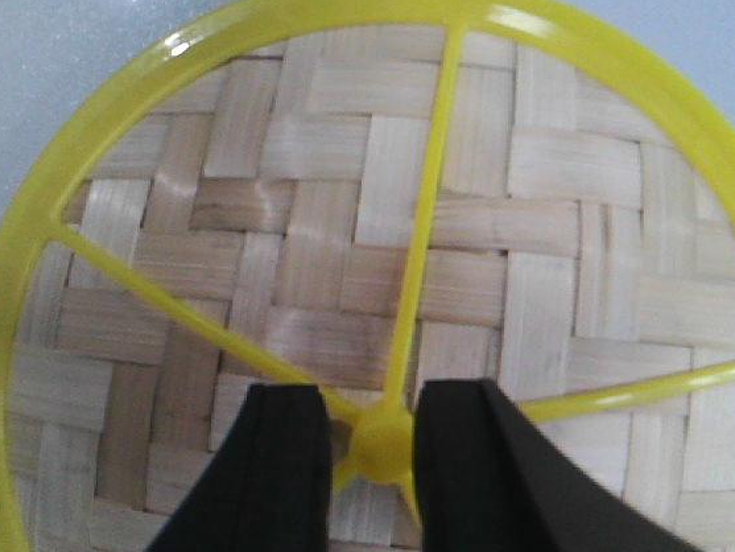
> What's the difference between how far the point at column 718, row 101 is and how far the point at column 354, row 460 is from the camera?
About 4.6 cm.
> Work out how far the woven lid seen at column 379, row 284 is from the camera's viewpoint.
About 14.7 cm from the camera.
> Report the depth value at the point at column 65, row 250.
16.1 cm.
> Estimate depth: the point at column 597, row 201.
Roughly 15.4 cm.
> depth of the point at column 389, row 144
I'd estimate 15.3 cm.
